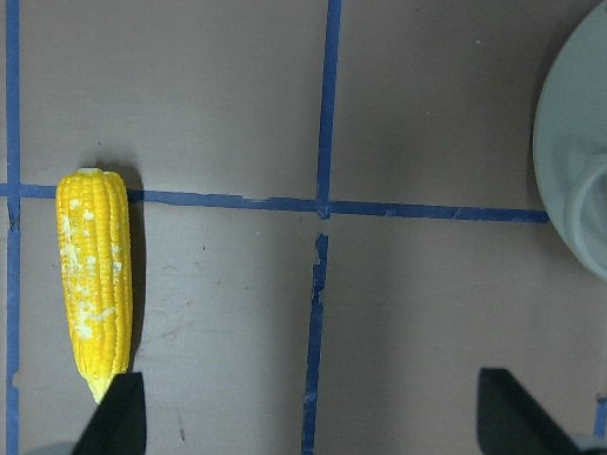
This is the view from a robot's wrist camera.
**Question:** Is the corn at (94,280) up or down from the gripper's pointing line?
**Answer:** The gripper should go down.

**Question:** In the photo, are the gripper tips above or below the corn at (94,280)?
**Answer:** The gripper tips appear below the corn at (94,280) in the photo.

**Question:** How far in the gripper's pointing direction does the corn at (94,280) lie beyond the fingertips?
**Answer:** Something like 22.0 cm.

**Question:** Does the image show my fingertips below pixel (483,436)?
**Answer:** No.

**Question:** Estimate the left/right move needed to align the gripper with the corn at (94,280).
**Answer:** That's 13.3 cm left.

